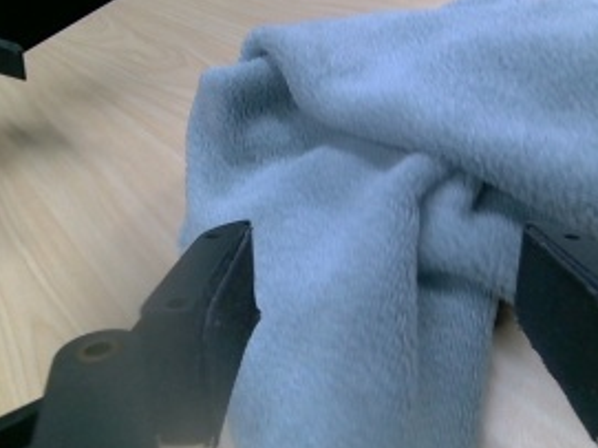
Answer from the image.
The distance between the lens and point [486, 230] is 16.0 centimetres.
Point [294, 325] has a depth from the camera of 17.0 centimetres.
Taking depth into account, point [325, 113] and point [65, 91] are 33.4 centimetres apart.
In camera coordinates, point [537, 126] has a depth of 15.6 centimetres.
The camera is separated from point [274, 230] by 19.7 centimetres.
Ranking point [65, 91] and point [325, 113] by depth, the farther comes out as point [65, 91].
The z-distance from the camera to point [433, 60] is 18.6 centimetres.
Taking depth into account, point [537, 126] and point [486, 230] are 3.9 centimetres apart.
